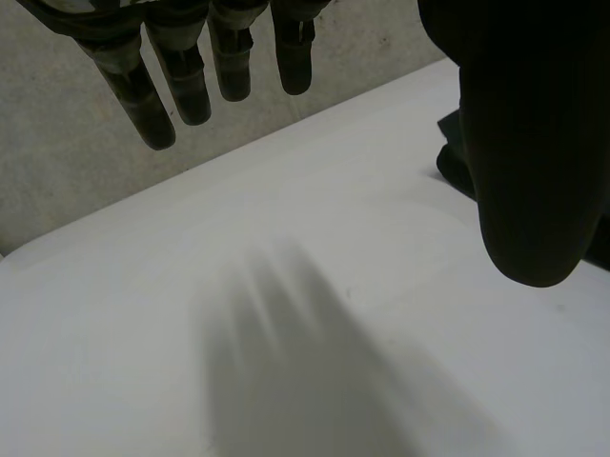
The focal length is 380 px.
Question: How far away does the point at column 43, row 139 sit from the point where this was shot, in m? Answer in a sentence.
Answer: Relative to the camera, the point at column 43, row 139 sits at a depth of 0.581 meters.

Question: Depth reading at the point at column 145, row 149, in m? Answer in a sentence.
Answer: The range from the camera to the point at column 145, row 149 is 0.636 meters.

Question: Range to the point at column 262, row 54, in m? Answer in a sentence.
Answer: The photo places the point at column 262, row 54 at a depth of 0.643 meters.

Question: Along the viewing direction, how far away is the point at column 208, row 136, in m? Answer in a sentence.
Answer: In this image, the depth of the point at column 208, row 136 is roughly 0.662 meters.

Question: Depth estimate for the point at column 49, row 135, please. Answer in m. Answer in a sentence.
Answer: From the viewpoint of this photo, the point at column 49, row 135 is 0.581 meters away.

